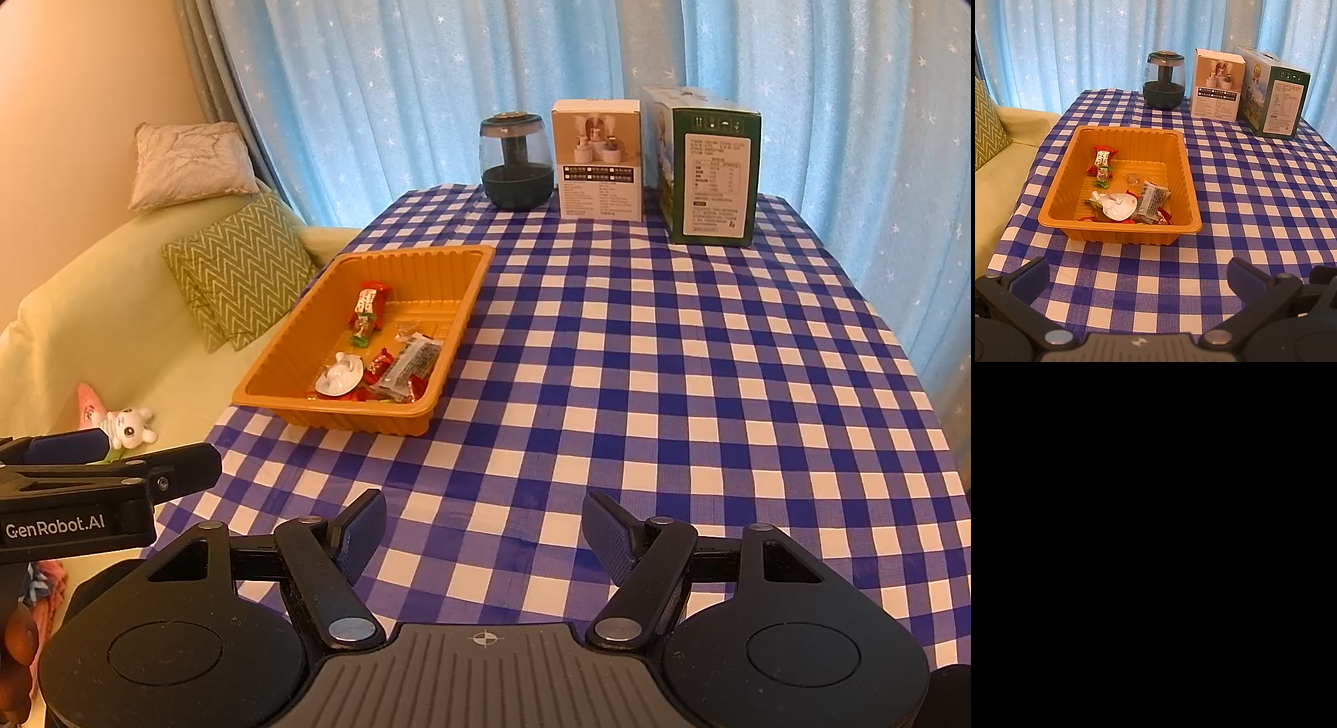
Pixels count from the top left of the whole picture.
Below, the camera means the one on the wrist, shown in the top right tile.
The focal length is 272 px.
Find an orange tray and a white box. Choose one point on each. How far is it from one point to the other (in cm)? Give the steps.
Orange tray: at (1058, 196), depth: about 39.1 cm
White box: at (1217, 85), depth: about 68.3 cm
Gap in the image plane: about 45.0 cm
Depth gap = 68.3 - 39.1 = 29.2 cm
Straight-line distance = sqrt(gap in the image plane^2 + depth gap^2) = sqrt(45.0^2 + 29.2^2) = 53.6 cm
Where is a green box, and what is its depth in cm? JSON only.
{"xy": [1273, 92], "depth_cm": 59.6}
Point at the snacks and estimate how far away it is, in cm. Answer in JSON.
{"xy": [1127, 202], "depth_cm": 39.5}
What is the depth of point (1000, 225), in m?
0.865
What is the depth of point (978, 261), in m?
0.774
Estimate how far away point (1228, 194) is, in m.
0.496
